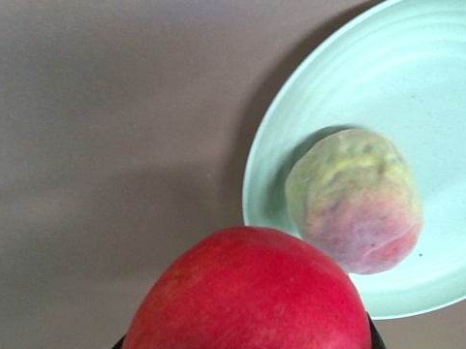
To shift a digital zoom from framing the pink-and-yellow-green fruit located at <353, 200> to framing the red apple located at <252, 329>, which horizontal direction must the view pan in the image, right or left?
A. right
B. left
B. left
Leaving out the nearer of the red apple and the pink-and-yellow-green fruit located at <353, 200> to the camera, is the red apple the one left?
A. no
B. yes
A. no
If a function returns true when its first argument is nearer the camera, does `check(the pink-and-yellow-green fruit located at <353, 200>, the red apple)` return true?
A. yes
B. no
B. no
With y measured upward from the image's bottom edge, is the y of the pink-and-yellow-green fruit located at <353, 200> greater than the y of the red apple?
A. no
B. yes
B. yes
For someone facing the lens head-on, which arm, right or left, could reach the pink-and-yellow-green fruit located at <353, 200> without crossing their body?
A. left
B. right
A. left
